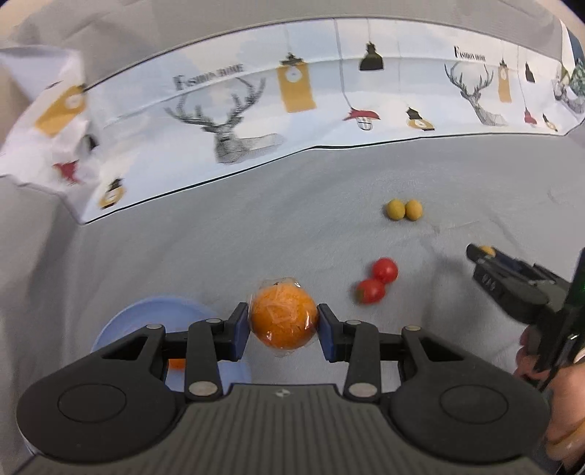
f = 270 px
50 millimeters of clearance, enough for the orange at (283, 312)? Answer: yep
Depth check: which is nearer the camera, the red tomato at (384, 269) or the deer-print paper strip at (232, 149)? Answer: the red tomato
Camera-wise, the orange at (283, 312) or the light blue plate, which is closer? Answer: the orange
